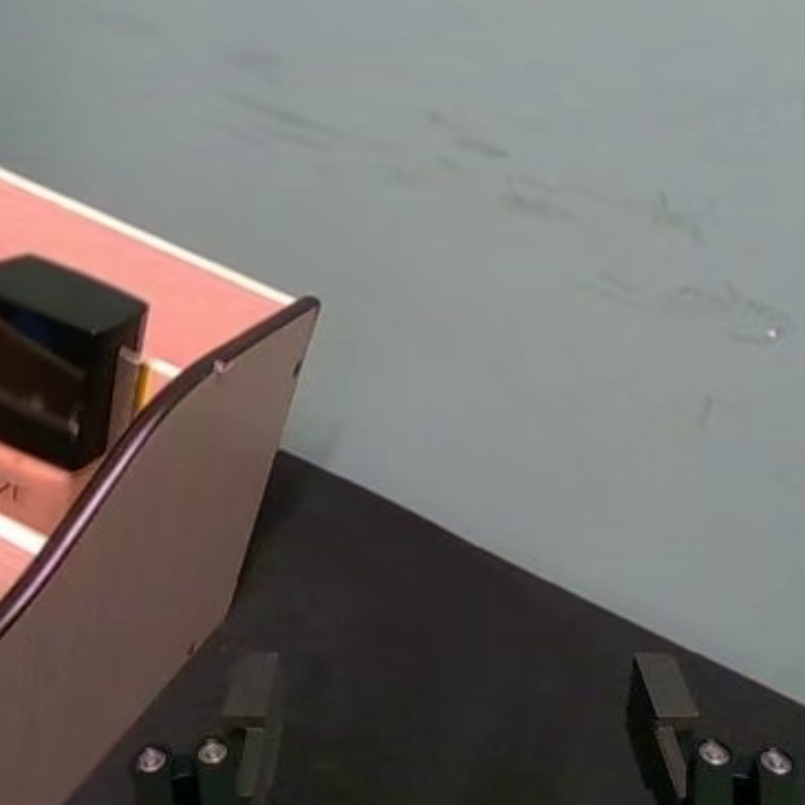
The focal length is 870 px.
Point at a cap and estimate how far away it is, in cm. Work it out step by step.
Pixel: (47, 334)
Opposite edges: (29, 453), (61, 268)
Apparent size = sqrt((61 - 29)^2 + (453 - 268)^2) = 188 px
True size ≈ 4.7 cm
Depth = focal length * true size / apparent size = 870 * 4.7 / 188 = 21.8 cm
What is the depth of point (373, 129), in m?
0.401
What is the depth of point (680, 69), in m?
0.352
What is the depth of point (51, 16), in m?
0.432
